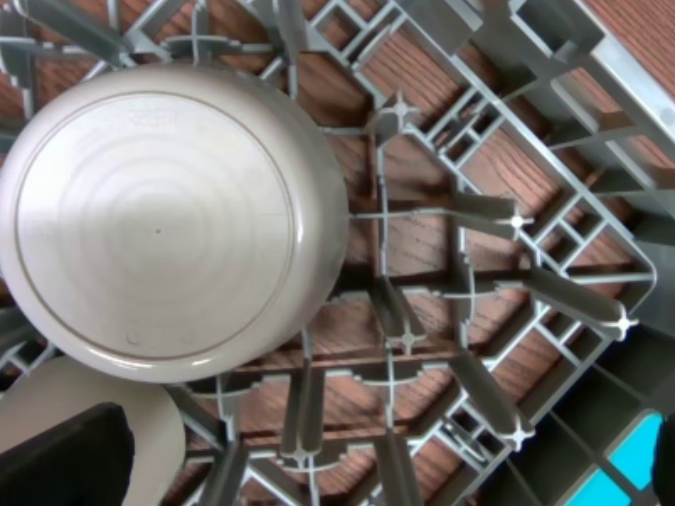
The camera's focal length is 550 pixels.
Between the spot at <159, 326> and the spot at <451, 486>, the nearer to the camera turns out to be the spot at <159, 326>.
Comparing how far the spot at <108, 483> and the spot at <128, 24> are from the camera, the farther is the spot at <128, 24>.
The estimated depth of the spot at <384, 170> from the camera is two hundred sixty-one millimetres.
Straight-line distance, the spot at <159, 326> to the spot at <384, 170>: one hundred thirty-two millimetres.
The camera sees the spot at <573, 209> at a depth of two hundred fifty-nine millimetres.
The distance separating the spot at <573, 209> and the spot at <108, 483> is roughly two hundred thirty-three millimetres.
